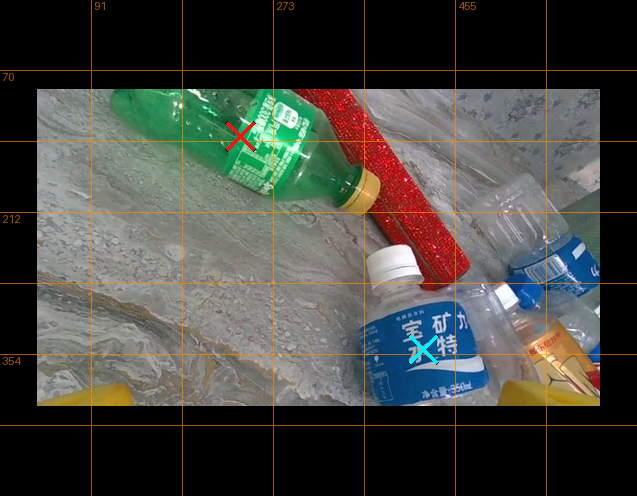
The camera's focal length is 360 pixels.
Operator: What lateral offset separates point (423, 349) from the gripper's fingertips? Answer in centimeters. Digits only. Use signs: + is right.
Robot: +5.5
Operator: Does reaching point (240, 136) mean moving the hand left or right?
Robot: left
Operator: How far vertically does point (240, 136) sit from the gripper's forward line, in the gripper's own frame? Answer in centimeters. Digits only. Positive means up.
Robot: +5.1
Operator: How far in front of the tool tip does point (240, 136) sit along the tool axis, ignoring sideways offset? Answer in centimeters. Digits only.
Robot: 13.2
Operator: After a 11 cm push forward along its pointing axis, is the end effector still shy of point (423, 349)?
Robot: nope
